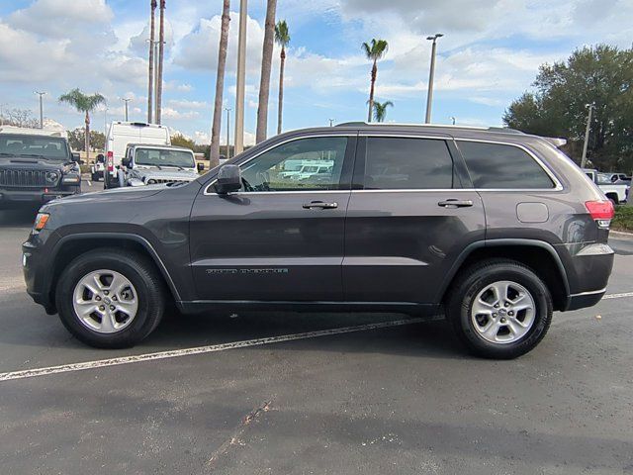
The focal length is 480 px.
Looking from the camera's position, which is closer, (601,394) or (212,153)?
(601,394)

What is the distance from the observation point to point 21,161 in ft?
33.4

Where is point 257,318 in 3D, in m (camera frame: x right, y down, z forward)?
(-0.61, 0.83, 4.93)

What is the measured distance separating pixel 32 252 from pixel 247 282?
5.97 ft

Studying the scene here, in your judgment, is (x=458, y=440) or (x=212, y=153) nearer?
(x=458, y=440)

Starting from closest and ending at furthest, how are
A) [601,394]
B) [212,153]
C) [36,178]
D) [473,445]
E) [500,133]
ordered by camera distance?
[473,445]
[601,394]
[500,133]
[36,178]
[212,153]

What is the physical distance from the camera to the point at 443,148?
13.1ft

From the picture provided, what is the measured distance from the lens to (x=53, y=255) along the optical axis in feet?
12.8

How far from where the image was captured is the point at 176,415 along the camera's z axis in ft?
10.0

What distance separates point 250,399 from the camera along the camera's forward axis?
10.7 feet

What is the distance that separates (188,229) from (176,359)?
106cm

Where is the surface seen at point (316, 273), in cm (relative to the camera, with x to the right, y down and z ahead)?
(0, 29, 382)

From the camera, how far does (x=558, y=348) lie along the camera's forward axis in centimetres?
432

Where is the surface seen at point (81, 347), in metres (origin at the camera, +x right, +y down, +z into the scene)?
(-2.00, 0.94, 4.07)

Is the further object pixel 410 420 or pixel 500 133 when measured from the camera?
pixel 500 133

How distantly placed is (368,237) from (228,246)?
1.12 m

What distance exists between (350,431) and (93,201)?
2.72 meters

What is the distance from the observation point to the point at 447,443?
9.19 feet

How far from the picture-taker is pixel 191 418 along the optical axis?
9.93 feet

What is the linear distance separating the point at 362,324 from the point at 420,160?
70.2 inches

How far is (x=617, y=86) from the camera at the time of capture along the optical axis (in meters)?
44.0

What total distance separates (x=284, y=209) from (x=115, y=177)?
48.7ft

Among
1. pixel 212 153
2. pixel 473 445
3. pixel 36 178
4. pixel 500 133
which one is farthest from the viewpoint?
pixel 212 153
